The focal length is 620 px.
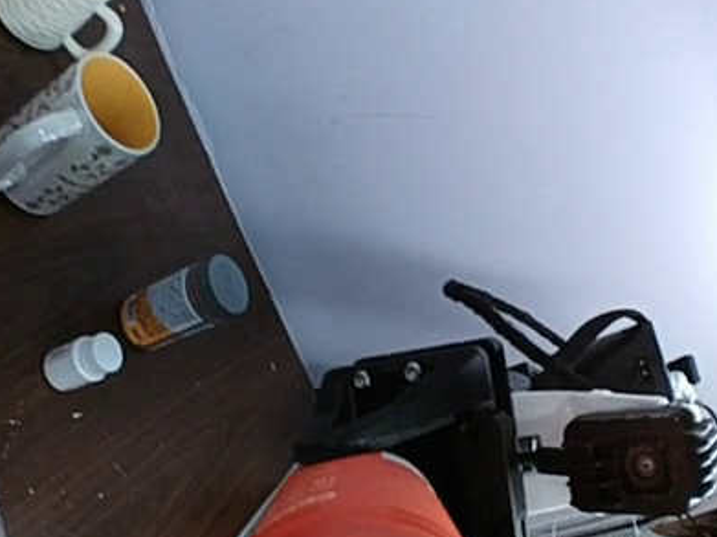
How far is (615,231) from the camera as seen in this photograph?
2.300 feet

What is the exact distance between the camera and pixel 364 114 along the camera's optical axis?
0.756 meters

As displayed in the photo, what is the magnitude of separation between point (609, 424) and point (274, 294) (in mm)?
676

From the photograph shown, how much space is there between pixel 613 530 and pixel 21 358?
0.762 metres

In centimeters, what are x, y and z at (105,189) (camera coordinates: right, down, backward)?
(-24.1, -7.7, -55.4)

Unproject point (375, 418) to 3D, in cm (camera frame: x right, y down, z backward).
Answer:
(0.5, 4.5, -18.3)

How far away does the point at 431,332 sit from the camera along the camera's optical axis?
2.596ft

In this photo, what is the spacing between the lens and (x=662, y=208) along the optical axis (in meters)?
0.679

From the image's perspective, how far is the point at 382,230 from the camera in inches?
30.74

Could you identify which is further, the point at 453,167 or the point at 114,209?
the point at 453,167

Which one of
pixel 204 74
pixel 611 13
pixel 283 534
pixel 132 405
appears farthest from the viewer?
pixel 204 74

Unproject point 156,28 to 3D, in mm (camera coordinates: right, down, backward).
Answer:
(-280, -341, -795)

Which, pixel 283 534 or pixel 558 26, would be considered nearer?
pixel 283 534

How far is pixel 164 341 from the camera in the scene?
51.4 cm

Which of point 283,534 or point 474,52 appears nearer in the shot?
point 283,534

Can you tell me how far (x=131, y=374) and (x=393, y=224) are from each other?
15.45 inches

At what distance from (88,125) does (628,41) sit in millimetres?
589

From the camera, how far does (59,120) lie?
37.1cm

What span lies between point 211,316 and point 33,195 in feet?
0.565

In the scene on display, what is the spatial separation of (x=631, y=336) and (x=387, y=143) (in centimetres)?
52.1

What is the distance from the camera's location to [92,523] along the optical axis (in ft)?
1.312

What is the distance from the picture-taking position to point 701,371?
0.701 m

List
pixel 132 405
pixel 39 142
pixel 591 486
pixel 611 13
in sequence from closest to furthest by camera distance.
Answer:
pixel 591 486 < pixel 39 142 < pixel 132 405 < pixel 611 13
